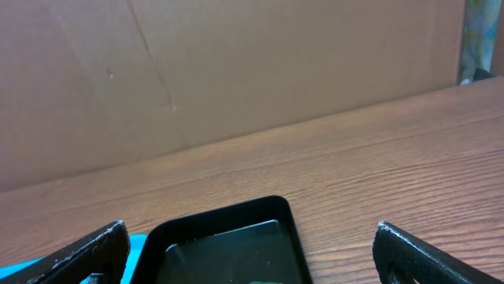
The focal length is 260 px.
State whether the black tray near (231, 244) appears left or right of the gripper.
left
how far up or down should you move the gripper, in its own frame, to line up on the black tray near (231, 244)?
down by 189 mm
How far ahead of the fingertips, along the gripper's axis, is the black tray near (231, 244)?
approximately 173 mm
